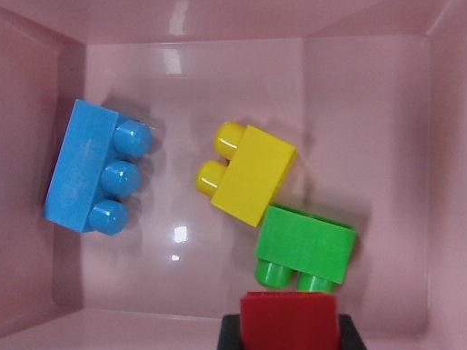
Compared with the blue block at column 94, row 175, the box at column 369, row 69 sits to the right in the photo.
In image terms, the vertical direction the box at column 369, row 69 must move to reach the blue block at column 94, row 175 is down.
